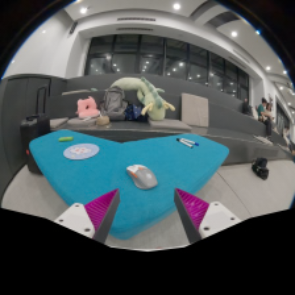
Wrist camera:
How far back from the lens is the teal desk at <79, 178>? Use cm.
It's roughly 33.3 centimetres from the lens.

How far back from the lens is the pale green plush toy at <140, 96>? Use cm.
It's roughly 139.0 centimetres from the lens.

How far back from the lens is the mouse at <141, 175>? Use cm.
It's roughly 34.0 centimetres from the lens.

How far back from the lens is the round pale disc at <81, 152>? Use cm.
It's roughly 51.0 centimetres from the lens.

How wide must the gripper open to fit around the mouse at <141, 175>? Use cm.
It measures about 6.6 centimetres.

